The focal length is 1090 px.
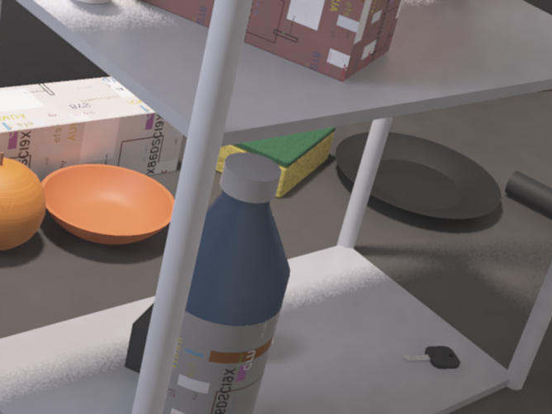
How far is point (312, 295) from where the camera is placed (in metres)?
0.83

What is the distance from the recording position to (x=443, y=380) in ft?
2.53

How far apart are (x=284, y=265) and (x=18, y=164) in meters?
0.28

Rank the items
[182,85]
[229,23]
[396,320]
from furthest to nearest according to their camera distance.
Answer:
[396,320], [182,85], [229,23]

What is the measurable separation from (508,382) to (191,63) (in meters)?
0.40

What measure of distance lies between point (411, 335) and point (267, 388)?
0.464 feet

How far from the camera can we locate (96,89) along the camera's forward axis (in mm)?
922

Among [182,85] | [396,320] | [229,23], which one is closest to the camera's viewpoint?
[229,23]

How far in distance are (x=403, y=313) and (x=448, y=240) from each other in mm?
150

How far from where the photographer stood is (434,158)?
1.08 meters

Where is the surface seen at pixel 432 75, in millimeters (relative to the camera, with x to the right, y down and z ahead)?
(82, -69, 572)

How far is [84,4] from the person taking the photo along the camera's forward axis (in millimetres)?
549

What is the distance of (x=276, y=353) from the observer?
2.480 feet

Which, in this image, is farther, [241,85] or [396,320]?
[396,320]

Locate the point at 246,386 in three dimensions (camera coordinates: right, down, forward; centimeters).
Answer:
(-1.7, 9.9, 60.5)

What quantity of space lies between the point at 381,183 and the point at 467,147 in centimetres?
16.9

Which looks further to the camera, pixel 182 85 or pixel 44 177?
pixel 44 177

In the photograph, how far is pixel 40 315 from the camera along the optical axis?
74.7 centimetres

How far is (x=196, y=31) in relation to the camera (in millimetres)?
551

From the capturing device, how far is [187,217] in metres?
0.46

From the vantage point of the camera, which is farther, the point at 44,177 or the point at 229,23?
the point at 44,177

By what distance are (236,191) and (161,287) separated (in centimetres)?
9.0

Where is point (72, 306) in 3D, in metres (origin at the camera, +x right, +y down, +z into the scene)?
(-0.141, 0.069, 0.763)
